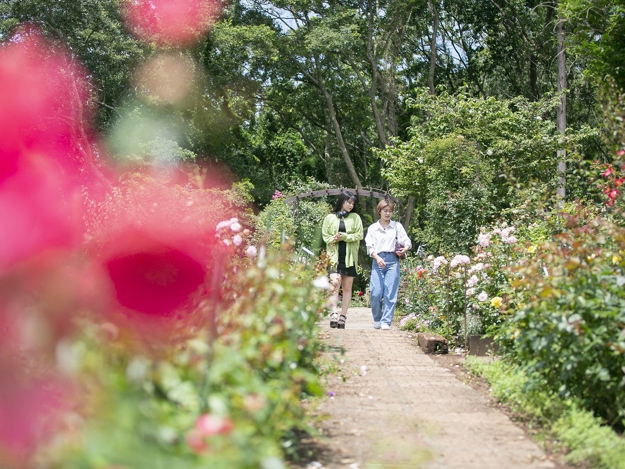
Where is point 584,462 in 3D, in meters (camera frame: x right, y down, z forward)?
(1.02, 0.85, 2.72)

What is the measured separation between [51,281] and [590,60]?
23.4 ft

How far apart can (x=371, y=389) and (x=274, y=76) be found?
18266mm

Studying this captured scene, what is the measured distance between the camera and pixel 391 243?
7126 millimetres

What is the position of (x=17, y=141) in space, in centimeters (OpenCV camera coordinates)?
(-93, -29, 229)

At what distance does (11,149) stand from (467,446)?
207cm

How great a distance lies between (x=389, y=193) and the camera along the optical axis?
1849cm

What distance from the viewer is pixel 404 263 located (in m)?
11.6

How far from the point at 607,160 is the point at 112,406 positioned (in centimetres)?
2002

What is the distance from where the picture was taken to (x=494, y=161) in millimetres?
12974

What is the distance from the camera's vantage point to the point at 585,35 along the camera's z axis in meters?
8.45

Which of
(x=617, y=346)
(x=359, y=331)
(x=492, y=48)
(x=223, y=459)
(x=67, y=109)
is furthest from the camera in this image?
(x=492, y=48)

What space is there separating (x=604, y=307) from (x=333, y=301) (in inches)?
76.9

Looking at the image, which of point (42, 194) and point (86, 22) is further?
point (86, 22)

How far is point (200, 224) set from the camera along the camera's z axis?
15.6 feet

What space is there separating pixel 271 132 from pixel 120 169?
30.4ft

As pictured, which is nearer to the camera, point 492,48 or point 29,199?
point 29,199

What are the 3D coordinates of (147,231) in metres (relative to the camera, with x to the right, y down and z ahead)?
(-0.69, -0.01, 3.03)

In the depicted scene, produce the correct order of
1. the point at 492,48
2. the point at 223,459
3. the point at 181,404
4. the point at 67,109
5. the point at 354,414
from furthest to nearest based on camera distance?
the point at 492,48 > the point at 67,109 > the point at 354,414 > the point at 181,404 > the point at 223,459

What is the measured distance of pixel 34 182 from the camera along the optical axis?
2.25 metres

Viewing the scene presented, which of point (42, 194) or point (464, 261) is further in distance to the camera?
point (464, 261)

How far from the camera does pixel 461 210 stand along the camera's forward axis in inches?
342

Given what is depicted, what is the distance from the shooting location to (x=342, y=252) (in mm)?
7289
